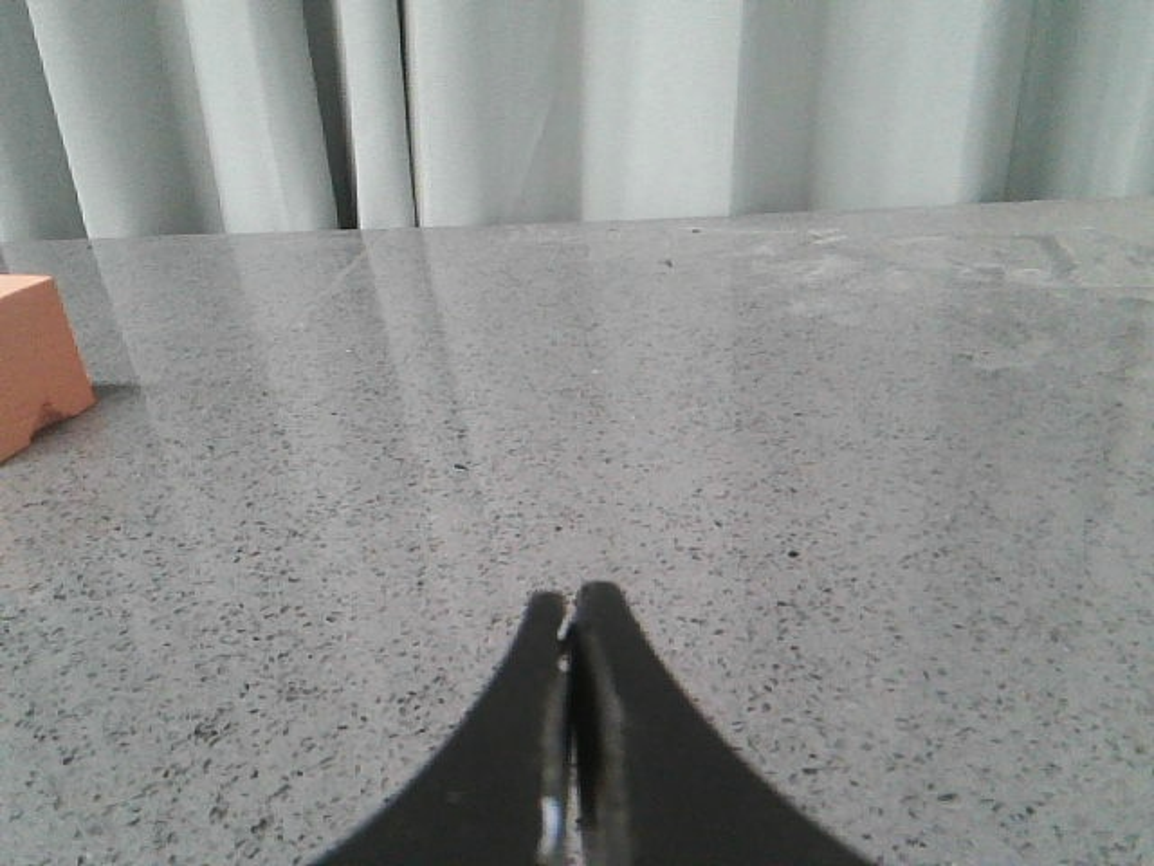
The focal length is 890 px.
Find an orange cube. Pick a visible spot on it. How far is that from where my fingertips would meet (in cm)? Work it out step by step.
Where the fingertips would meet: pixel (593, 655), depth ~ 11.7 cm
Orange cube: pixel (45, 388), depth ~ 37.4 cm
Forward = object depth - fingertip depth = 37.4 - 11.7 = 25.7 cm
Right of the fingertips ~ -22.2 cm
Down from the fingertips ~ -4.2 cm
Distance = sqrt(forward**2 + right**2 + down**2) = sqrt(25.7**2 + (-22.2)**2 + (-4.2)**2) = 34.2 cm
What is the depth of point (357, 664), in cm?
23.8
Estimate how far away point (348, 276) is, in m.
0.562
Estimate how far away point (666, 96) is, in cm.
61.3
